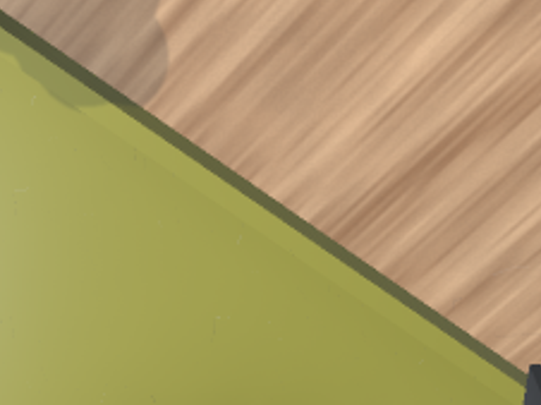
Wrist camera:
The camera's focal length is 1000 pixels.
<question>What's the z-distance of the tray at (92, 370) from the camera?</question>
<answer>Its depth is about 0.300m.</answer>
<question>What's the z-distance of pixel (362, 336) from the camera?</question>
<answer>Its depth is about 0.296m.</answer>
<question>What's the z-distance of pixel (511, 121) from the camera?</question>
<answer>Its depth is about 0.270m.</answer>
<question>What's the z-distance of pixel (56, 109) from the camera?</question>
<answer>Its depth is about 0.262m.</answer>
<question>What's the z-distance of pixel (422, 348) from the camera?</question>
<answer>Its depth is about 0.298m.</answer>
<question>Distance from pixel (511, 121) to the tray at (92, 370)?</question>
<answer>Roughly 0.142m.</answer>
